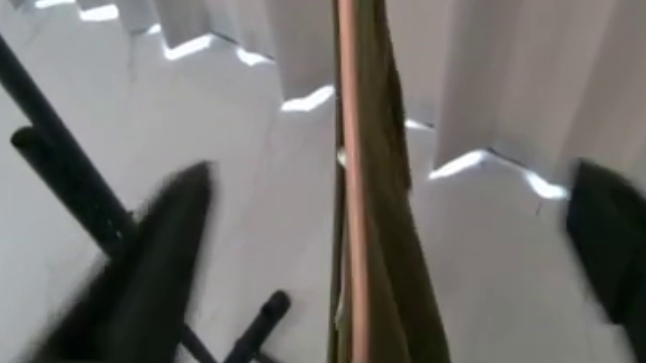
Which one is deeper in the image, the spot at pixel (183, 154) or the spot at pixel (488, 344)?
(A) the spot at pixel (488, 344)
(B) the spot at pixel (183, 154)
(B)
how far away is the spot at pixel (560, 185) from the camera in this shot
(A) 1.2 m
(B) 0.6 m
(C) 0.9 m
(D) 0.4 m
(A)
Camera-to-spot at pixel (307, 315) range?
(A) 2.1 m
(B) 3.8 m
(C) 1.2 m
(C)
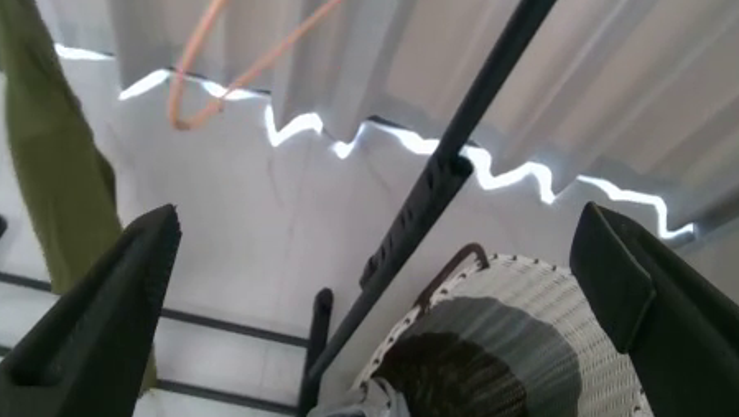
Which one is deeper in the image, the spot at pixel (721, 267) or the spot at pixel (257, 384)?
(A) the spot at pixel (257, 384)
(B) the spot at pixel (721, 267)
(B)
how far away is the spot at pixel (568, 322) from the camera in this shot
(A) 1.8 m
(B) 3.5 m
(C) 6.9 m
(D) 0.9 m
(D)
Camera-to-spot at pixel (514, 129) range?
(A) 2.5 m
(B) 0.5 m
(C) 1.4 m
(D) 0.8 m
(C)
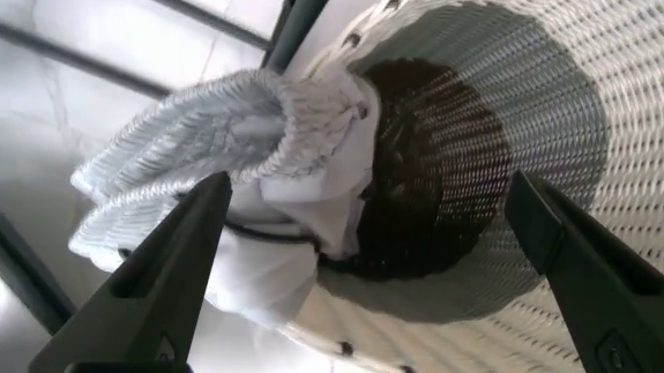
Which one is deeper in the image, the spot at pixel (549, 161) or the spot at pixel (588, 68)?
(A) the spot at pixel (588, 68)
(B) the spot at pixel (549, 161)
(B)
how far away is the spot at pixel (465, 329) from the camera in this shot
(A) 0.6 m
(B) 0.3 m
(C) 0.1 m
(D) 0.2 m
(B)
Camera-to-spot at pixel (71, 98) range?
(A) 0.3 m
(B) 0.6 m
(B)
